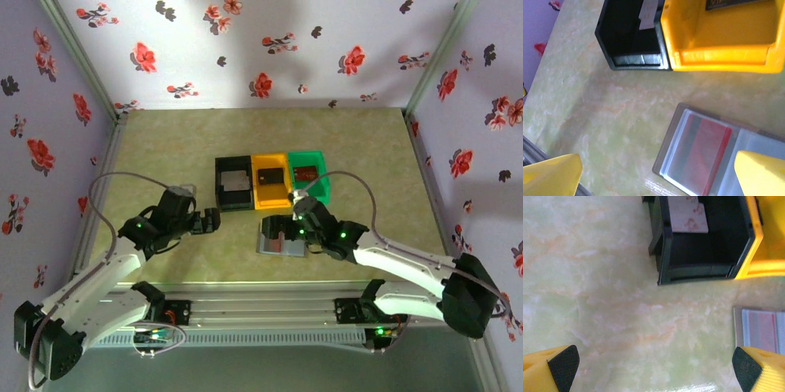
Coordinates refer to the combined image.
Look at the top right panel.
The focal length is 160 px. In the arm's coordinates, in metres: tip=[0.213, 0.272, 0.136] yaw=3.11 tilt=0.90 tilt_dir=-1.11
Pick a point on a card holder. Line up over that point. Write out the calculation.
Card holder: pixel (698, 157)
Going straight down, the gripper lands at: (709, 155)
Offset right in the image ~ -0.012 m
Offset up in the image ~ -0.001 m
Image right, in the arm's axes = (cos(yaw), sin(yaw)) = (cos(3.11), sin(3.11)) = (-1.000, 0.032)
Image up, in the arm's axes = (-sin(yaw), cos(yaw)) = (-0.032, -1.000)
Move = offset right * image right + offset up * image up = -0.012 * (-1.000, 0.032) + (-0.001) * (-0.032, -1.000) = (0.012, 0.001) m
Goal = tip + move = (0.213, 0.272) + (0.012, 0.001) = (0.225, 0.273) m
Distance to move = sqrt(0.012**2 + 0.001**2) = 0.012 m
Lined up before moving (within 0.02 m)? 0.012 < 0.02, so yes
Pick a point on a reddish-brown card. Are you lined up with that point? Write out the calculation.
Reddish-brown card: pixel (705, 149)
Going straight down, the gripper lands at: (709, 155)
Offset right in the image ~ -0.004 m
Offset up in the image ~ 0.008 m
Image right, in the arm's axes = (cos(yaw), sin(yaw)) = (cos(3.11), sin(3.11)) = (-1.000, 0.032)
Image up, in the arm's axes = (-sin(yaw), cos(yaw)) = (-0.032, -1.000)
Move = offset right * image right + offset up * image up = -0.004 * (-1.000, 0.032) + 0.008 * (-0.032, -1.000) = (0.004, -0.008) m
Goal = tip + move = (0.213, 0.272) + (0.004, -0.008) = (0.217, 0.264) m
Distance to move = sqrt(0.004**2 + (-0.008)**2) = 0.009 m
Lined up (within 0.02 m)? 0.009 < 0.02, so yes
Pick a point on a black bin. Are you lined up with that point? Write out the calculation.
Black bin: pixel (633, 44)
Going straight down, the gripper lands at: (709, 155)
Offset right in the image ~ -0.113 m
Offset up in the image ~ 0.200 m
Image right, in the arm's axes = (cos(yaw), sin(yaw)) = (cos(3.11), sin(3.11)) = (-1.000, 0.032)
Image up, in the arm's axes = (-sin(yaw), cos(yaw)) = (-0.032, -1.000)
Move = offset right * image right + offset up * image up = -0.113 * (-1.000, 0.032) + 0.200 * (-0.032, -1.000) = (0.107, -0.204) m
Goal = tip + move = (0.213, 0.272) + (0.107, -0.204) = (0.320, 0.068) m
Distance to move = sqrt(0.107**2 + (-0.204)**2) = 0.230 m
Lined up (within 0.02 m)? 0.230 >= 0.02, so no
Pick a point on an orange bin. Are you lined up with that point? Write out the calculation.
Orange bin: pixel (719, 53)
Going straight down, the gripper lands at: (709, 155)
Offset right in the image ~ 0.035 m
Offset up in the image ~ 0.106 m
Image right, in the arm's axes = (cos(yaw), sin(yaw)) = (cos(3.11), sin(3.11)) = (-1.000, 0.032)
Image up, in the arm's axes = (-sin(yaw), cos(yaw)) = (-0.032, -1.000)
Move = offset right * image right + offset up * image up = 0.035 * (-1.000, 0.032) + 0.106 * (-0.032, -1.000) = (-0.038, -0.105) m
Goal = tip + move = (0.213, 0.272) + (-0.038, -0.105) = (0.175, 0.167) m
Distance to move = sqrt((-0.038)**2 + (-0.105)**2) = 0.112 m
Lined up (within 0.02 m)? 0.112 >= 0.02, so no
